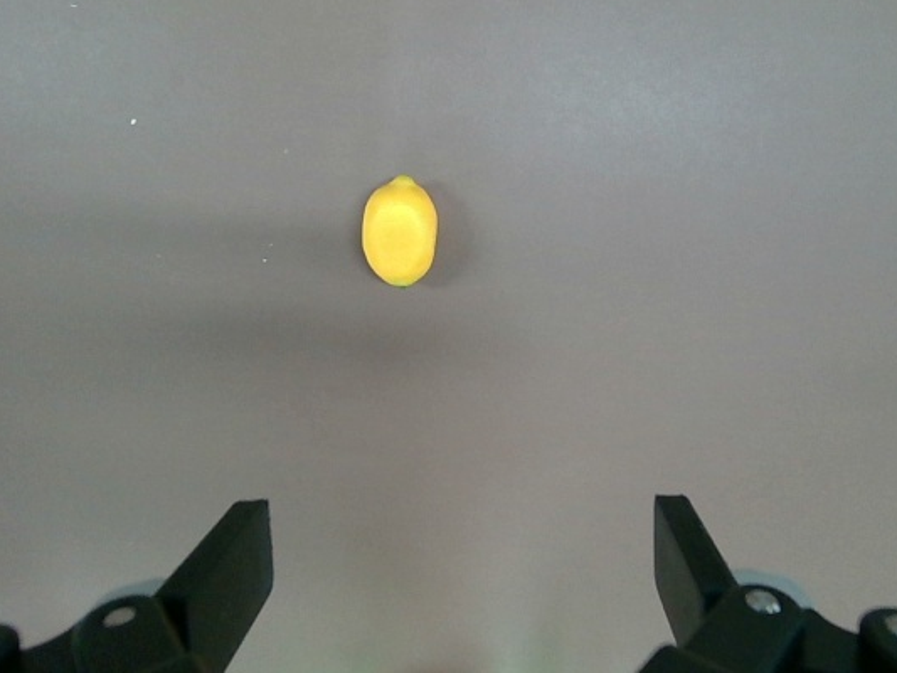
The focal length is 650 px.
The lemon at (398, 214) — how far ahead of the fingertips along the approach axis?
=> About 359 mm
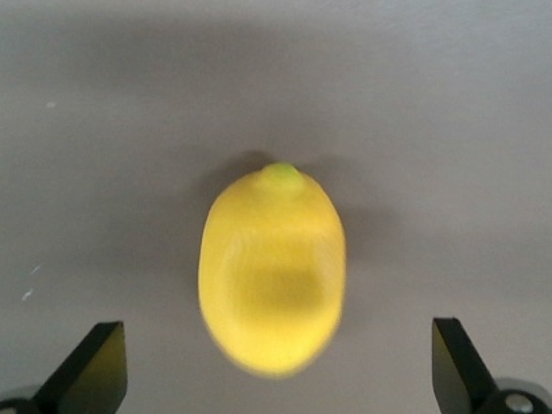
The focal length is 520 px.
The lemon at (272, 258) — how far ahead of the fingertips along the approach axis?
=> About 35 mm
